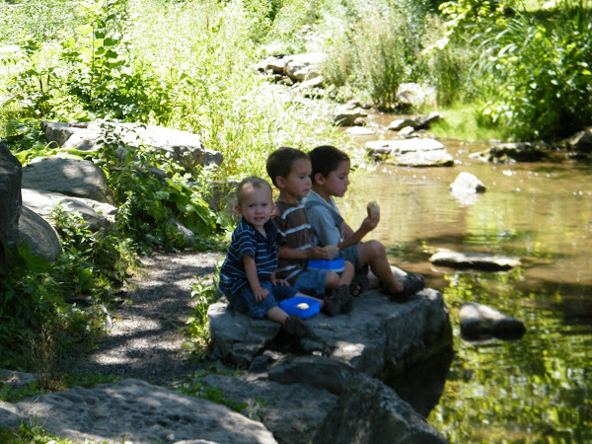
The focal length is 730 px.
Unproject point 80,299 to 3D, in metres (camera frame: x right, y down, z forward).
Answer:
(-1.43, 0.51, 4.86)

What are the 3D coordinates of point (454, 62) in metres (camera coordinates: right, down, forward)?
(3.20, -3.22, 14.80)

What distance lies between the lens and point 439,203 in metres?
9.30

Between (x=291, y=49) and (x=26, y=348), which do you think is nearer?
(x=26, y=348)

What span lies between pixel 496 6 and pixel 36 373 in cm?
1462

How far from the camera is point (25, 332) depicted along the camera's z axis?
4.08 m

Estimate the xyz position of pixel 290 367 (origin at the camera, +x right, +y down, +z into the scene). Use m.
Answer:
(-0.03, 0.73, 3.67)

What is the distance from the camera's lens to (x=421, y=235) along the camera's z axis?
25.5 ft

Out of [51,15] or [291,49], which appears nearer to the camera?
[51,15]

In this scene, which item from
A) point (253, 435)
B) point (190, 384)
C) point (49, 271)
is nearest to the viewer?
point (253, 435)

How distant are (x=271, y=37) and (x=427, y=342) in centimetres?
1739

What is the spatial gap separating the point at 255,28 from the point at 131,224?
958 cm

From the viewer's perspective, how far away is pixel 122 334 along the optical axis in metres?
4.54

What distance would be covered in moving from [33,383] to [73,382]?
0.30m

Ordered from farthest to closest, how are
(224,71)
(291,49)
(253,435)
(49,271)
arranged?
(291,49)
(224,71)
(49,271)
(253,435)

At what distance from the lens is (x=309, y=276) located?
4449 millimetres

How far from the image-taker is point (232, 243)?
4.20 meters

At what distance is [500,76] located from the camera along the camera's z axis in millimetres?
12844

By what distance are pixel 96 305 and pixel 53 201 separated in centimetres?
113

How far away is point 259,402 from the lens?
11.2 ft

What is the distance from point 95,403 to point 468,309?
2.98 meters

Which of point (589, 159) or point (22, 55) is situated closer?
point (22, 55)

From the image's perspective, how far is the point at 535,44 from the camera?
40.7 ft
